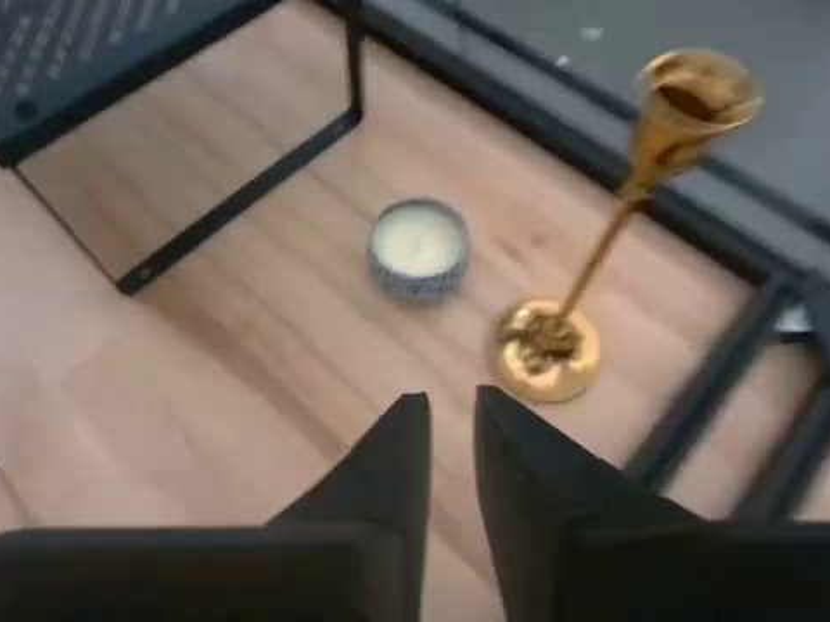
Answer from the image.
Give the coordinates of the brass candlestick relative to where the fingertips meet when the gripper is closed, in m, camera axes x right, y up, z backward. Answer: (0.083, 0.084, -0.062)
